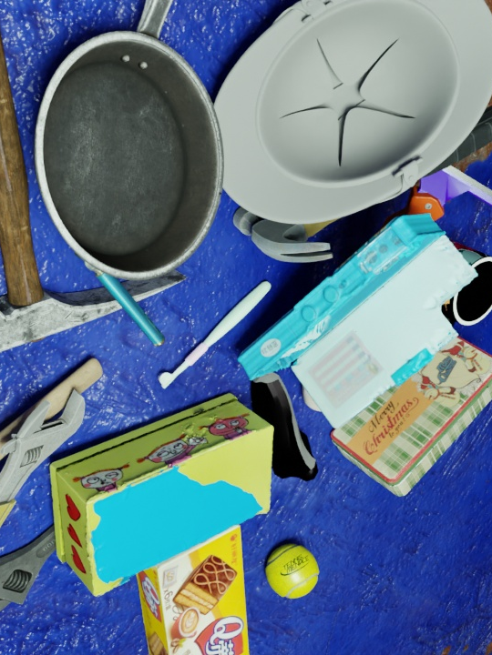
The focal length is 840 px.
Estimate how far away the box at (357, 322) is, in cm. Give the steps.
Edge pixels: (250, 378), (433, 220)
True size ~ 23.8 cm
Size in the image = sqrt((433 - 250)**2 + (378 - 220)**2) = 242 px
Distance = focal length * true size / size in the image = 840 * 23.8 / 242 = 82.6 cm
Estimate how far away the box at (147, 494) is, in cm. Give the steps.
Edge pixels: (55, 537), (272, 450)
True size ~ 23.5 cm
Size in the image = sqrt((272 - 55)**2 + (537 - 450)**2) = 234 px
Distance = focal length * true size / size in the image = 840 * 23.5 / 234 = 84.4 cm
